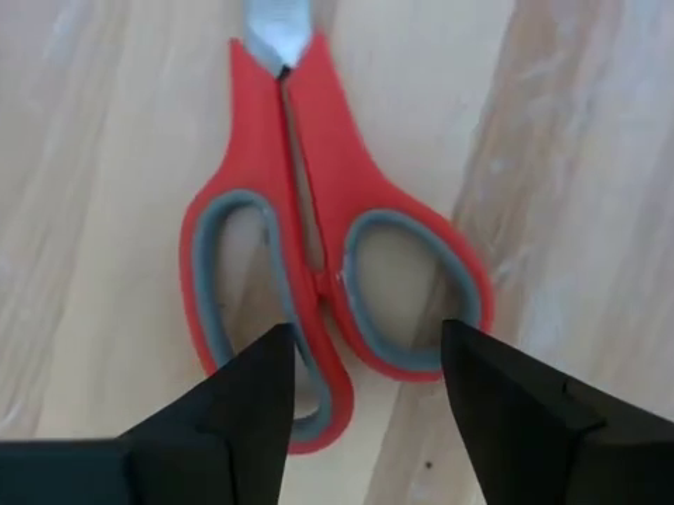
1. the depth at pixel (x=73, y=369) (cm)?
About 12.4cm.
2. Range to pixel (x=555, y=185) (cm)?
About 12.2cm.
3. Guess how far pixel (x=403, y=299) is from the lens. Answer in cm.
About 12.2cm.
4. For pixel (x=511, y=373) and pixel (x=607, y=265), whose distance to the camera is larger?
Pixel (x=607, y=265).
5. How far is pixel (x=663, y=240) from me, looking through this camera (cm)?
About 12.4cm.
